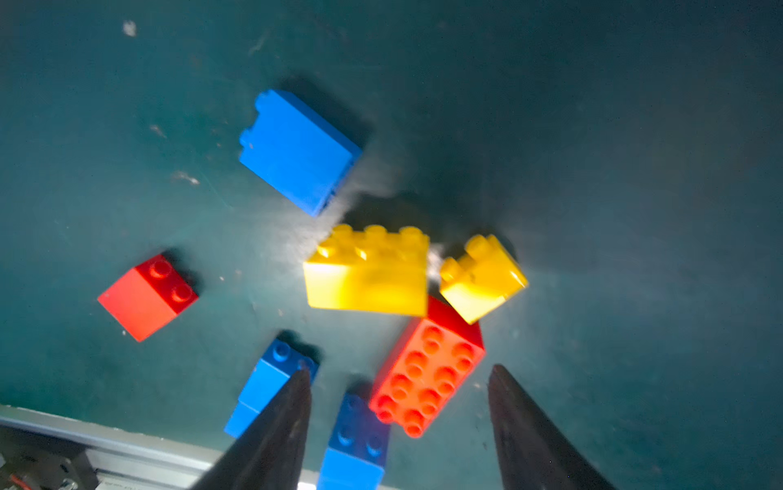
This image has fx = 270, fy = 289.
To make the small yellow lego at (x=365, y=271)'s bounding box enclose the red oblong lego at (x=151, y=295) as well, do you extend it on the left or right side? left
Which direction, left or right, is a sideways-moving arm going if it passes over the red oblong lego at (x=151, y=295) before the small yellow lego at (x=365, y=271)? right
